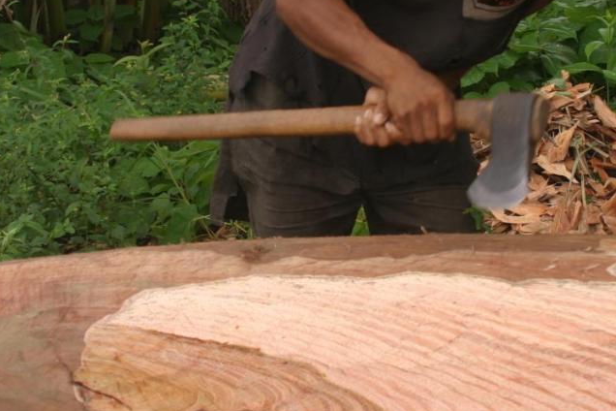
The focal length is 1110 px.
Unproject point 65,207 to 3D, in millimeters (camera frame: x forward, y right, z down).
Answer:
(3273, -705, 5)

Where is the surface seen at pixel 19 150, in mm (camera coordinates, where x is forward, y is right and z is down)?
(3228, -827, -159)

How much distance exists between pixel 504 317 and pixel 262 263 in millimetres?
505

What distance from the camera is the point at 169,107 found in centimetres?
382

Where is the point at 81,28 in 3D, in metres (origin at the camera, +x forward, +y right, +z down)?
(4.99, -1.01, -0.79)

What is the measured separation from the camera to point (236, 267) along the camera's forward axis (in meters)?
2.06

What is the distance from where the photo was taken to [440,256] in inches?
76.2

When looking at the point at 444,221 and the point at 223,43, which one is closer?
the point at 444,221

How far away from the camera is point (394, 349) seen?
1778 millimetres

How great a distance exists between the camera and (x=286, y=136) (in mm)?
2265

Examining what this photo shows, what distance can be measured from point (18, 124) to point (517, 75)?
5.67 feet

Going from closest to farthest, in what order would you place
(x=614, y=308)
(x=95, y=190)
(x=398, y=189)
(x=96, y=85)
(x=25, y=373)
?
1. (x=614, y=308)
2. (x=25, y=373)
3. (x=398, y=189)
4. (x=95, y=190)
5. (x=96, y=85)

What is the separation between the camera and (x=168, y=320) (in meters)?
1.96

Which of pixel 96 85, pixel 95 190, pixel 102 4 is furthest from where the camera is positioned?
pixel 102 4

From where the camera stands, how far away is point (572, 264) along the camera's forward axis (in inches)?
71.9

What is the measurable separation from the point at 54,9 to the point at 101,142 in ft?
5.37

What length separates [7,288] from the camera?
2.26 metres

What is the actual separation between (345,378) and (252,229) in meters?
0.93

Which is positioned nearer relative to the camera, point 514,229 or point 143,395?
point 143,395

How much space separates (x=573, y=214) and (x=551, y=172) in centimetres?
19

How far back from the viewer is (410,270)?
6.26 ft

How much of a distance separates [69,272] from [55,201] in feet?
3.62

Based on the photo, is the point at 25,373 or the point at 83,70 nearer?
the point at 25,373
